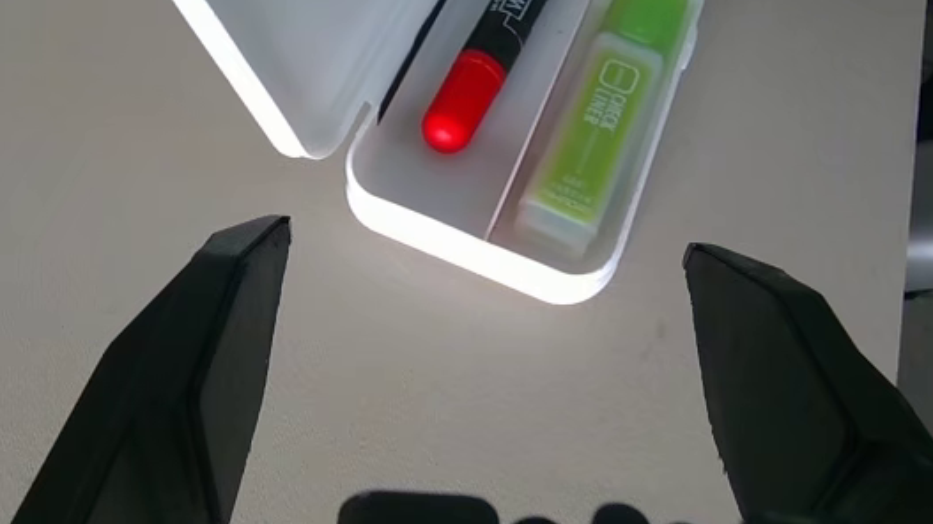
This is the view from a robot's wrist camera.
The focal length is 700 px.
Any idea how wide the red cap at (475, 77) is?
Best guess: 0.7 inches.

